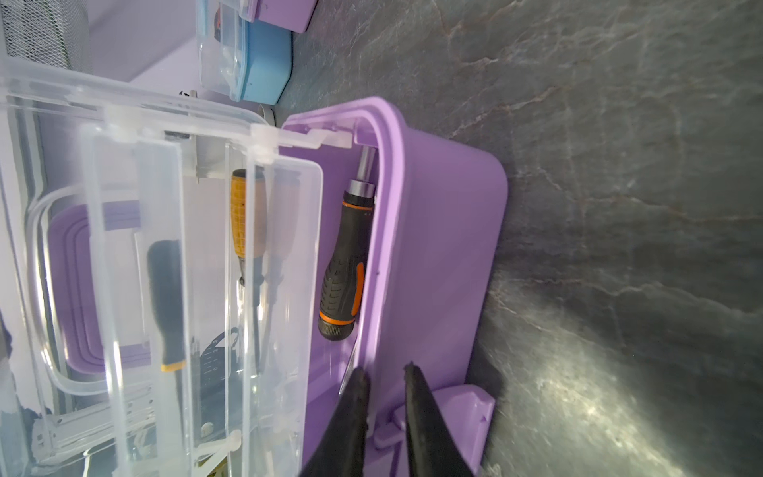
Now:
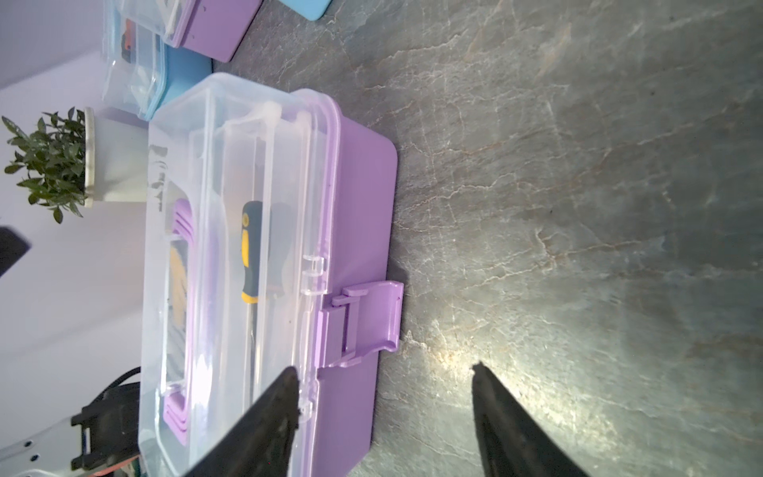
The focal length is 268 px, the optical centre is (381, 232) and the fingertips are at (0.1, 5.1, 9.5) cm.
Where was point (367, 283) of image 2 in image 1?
[439, 390]
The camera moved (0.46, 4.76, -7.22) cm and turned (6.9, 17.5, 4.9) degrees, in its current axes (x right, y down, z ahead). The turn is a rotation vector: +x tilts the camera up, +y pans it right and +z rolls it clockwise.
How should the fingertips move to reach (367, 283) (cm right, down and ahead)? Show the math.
In image 1: (439, 390)
Lens distortion: small
With the camera's turn undone = (439, 390) rotated by (-6.9, -17.5, -4.9) degrees = (373, 429)
Shift in y = 429 − 283 = 146 px
Pixels from centre = 429 − 232 = 197 px
Depth = (focal length × move down − pixels from centre × move ahead) ÷ shift = (268 × 4.76 − 197 × (-7.22)) ÷ 146 = (1275.68 − (-1422.34)) ÷ 146 = 2698.02 ÷ 146 = 18.5 cm
Right of the camera ≈ -1.0 cm
Down from the camera ≈ 3.2 cm
From the fingertips = (right, down, depth) − fingertips = (-1.0, 3.2, 18.5) − (0.1, 5.1, 9.5) = (-1.1, -1.9, 9.0) cm
Between the fingers? no
